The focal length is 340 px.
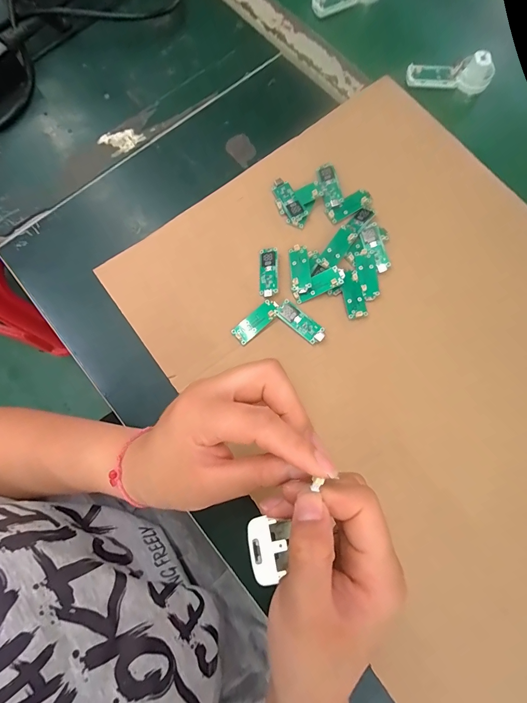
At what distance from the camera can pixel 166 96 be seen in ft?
1.289

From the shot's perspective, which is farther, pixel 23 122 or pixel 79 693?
pixel 23 122

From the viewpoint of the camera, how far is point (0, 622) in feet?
0.549

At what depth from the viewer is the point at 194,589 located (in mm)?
280

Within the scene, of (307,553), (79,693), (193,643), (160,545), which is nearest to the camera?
(307,553)

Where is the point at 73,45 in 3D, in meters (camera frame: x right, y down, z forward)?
(-0.233, -0.374, 0.411)

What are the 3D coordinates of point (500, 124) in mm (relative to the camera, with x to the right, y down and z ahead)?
(558, -534, 792)

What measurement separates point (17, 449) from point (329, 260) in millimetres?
311

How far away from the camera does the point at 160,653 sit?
21.3 cm

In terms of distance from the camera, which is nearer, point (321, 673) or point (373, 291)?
point (321, 673)

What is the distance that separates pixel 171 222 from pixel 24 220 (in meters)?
0.158

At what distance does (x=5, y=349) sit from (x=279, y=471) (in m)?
1.311

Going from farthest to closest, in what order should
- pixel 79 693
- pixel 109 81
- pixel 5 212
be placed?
pixel 109 81
pixel 5 212
pixel 79 693

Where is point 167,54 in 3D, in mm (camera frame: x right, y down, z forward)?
(-116, -358, 406)

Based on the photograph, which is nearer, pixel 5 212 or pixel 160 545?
pixel 160 545

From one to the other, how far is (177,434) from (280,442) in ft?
0.174

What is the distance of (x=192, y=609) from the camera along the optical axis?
0.262 m

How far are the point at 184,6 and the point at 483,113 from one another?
734mm

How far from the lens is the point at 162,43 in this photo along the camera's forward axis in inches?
16.05

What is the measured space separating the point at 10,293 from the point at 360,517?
993mm

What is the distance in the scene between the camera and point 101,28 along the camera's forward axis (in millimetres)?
413

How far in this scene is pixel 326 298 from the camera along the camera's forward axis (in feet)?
1.082

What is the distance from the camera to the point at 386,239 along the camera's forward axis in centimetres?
34.1
